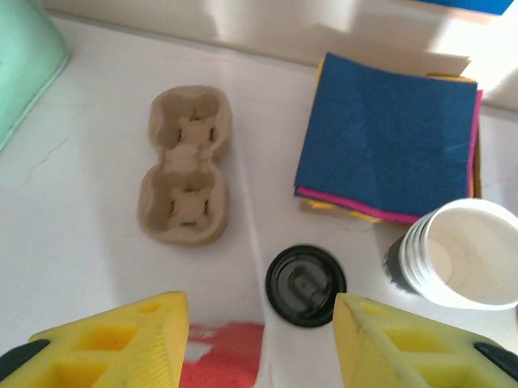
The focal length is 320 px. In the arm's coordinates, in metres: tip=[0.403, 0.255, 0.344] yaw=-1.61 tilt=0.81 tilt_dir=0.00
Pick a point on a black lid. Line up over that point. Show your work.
Black lid: pixel (307, 284)
Spot straight below the gripper: (270, 308)
Error right in the picture ≈ 0.043 m
Error up in the picture ≈ 0.026 m
Picture right, in the arm's axes = (cos(yaw), sin(yaw)) = (cos(-1.61), sin(-1.61)) = (-0.039, -0.999)
Picture up, in the arm's axes = (-sin(yaw), cos(yaw)) = (0.999, -0.039)
Move = error right × picture right + error up × picture up = 0.043 × (-0.039, -0.999) + 0.026 × (0.999, -0.039) = (0.024, -0.044) m
Goal = tip + move = (0.403, 0.255) + (0.024, -0.044) = (0.427, 0.211) m
Length of the move = √(0.024² + (-0.044)²) = 0.050 m
Lined up to begin with (within 0.02 m)? 0.050 ≥ 0.02, so no
